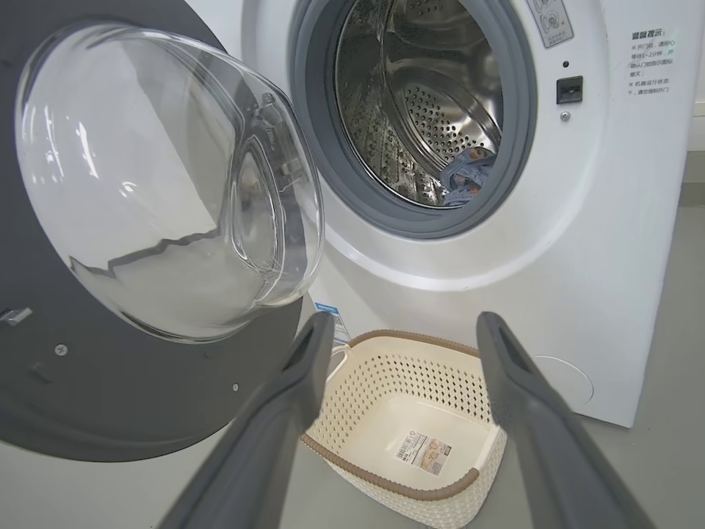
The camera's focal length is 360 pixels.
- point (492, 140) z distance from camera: 0.607m
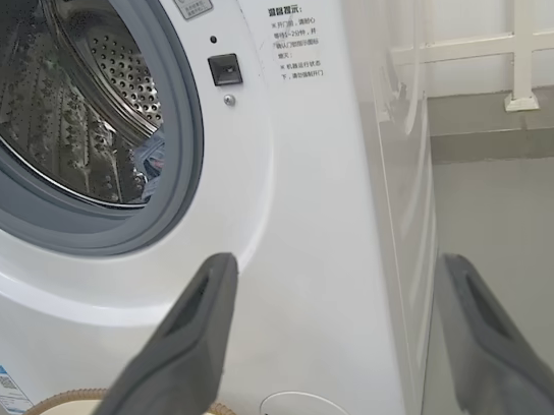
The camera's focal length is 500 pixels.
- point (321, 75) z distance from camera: 0.303m
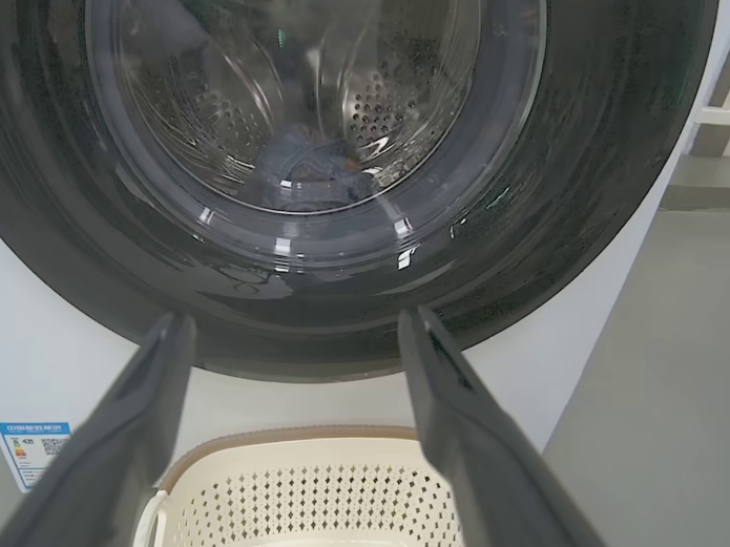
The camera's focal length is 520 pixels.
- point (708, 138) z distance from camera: 1.336m
